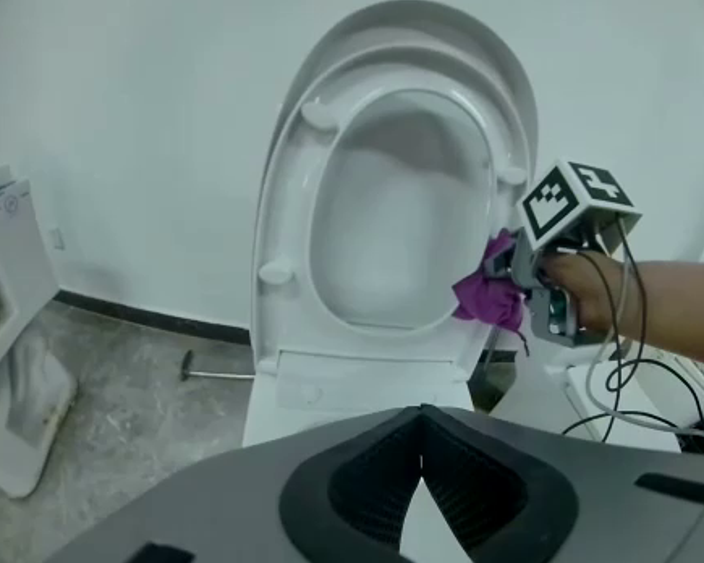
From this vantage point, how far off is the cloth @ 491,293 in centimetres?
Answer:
29.3cm
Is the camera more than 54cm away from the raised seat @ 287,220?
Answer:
No
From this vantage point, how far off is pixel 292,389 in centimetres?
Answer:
37.2cm
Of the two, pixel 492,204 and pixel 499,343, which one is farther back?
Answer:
Pixel 499,343
